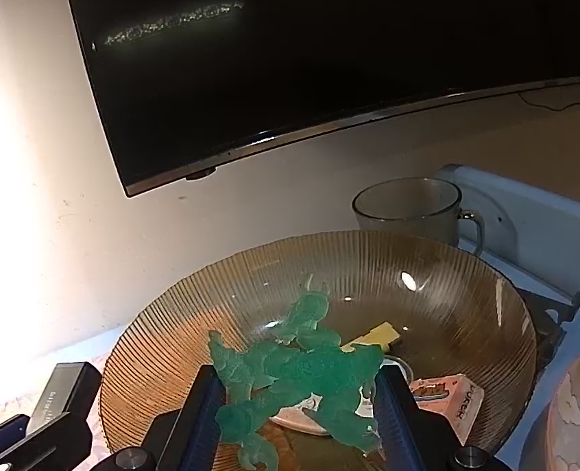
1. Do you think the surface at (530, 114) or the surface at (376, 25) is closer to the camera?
The surface at (376, 25)
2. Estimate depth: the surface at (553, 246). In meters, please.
0.329 metres
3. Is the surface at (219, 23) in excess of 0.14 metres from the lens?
Yep
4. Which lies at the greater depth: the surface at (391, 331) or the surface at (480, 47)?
The surface at (480, 47)
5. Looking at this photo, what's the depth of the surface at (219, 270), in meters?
0.353 metres
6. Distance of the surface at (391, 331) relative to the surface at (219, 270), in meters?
0.150 metres
